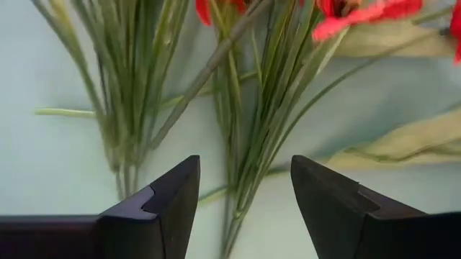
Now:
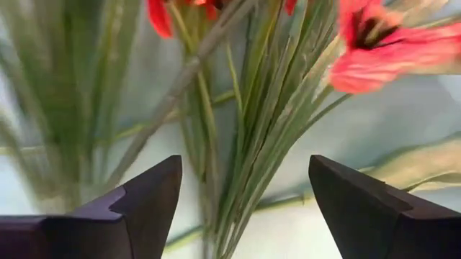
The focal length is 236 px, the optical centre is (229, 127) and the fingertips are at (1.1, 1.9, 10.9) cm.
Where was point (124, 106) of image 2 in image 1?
[169, 81]
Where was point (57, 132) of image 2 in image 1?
[122, 94]
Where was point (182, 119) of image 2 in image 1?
[214, 91]
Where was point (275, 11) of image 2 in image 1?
[290, 4]
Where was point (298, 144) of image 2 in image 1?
[308, 116]
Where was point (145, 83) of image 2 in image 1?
[187, 62]
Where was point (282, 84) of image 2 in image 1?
[293, 64]
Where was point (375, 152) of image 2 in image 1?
[379, 128]
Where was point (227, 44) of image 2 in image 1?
[252, 29]
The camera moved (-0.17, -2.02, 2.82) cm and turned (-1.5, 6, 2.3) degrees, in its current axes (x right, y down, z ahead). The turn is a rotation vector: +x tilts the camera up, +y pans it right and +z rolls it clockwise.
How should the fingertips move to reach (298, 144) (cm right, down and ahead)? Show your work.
Same point in image 1: (308, 116)
Lens distortion: small
Without the rotation = (308, 116) rotated by (1.5, -6, -2.3) degrees = (281, 108)
Shift in y = 108 − 144 = -36 px
Pixels from centre = 108 − 127 = -19 px
Depth = (focal length × move down − pixels from centre × move ahead) / shift = (236 × (-2.02) − (-19) × 2.82) / (-36) = (-476.72 − (-53.58)) / (-36) = -423.14 / (-36) = 11.8 cm
Right of the camera = (x − centre x) × depth / focal length = (298 − 229) × 11.8 / 236 = 3.5 cm
Down from the camera = (y − centre y) × depth / focal length = (144 − 127) × 11.8 / 236 = 0.9 cm
From the fingertips = (right, down, depth) − fingertips = (3.5, 0.9, 11.8) − (1.1, 1.9, 10.9) = (2.4, -1.0, 0.9) cm
Is that point where the fingertips would close? maybe
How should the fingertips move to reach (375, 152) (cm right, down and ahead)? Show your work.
Same point in image 1: (379, 128)
Lens distortion: small
Without the rotation = (379, 128) rotated by (1.5, -6, -2.3) degrees = (346, 117)
Shift in y = 117 − 152 = -35 px
Pixels from centre = 117 − 127 = -10 px
Depth = (focal length × move down − pixels from centre × move ahead) / shift = (236 × (-2.02) − (-10) × 2.82) / (-35) = (-476.72 − (-28.2)) / (-35) = -448.52 / (-35) = 12.8 cm
Right of the camera = (x − centre x) × depth / focal length = (375 − 229) × 12.8 / 236 = 7.9 cm
Down from the camera = (y − centre y) × depth / focal length = (152 − 127) × 12.8 / 236 = 1.4 cm
From the fingertips = (right, down, depth) − fingertips = (7.9, 1.4, 12.8) − (1.1, 1.9, 10.9) = (6.8, -0.5, 1.9) cm
Is that point where the fingertips would close? no
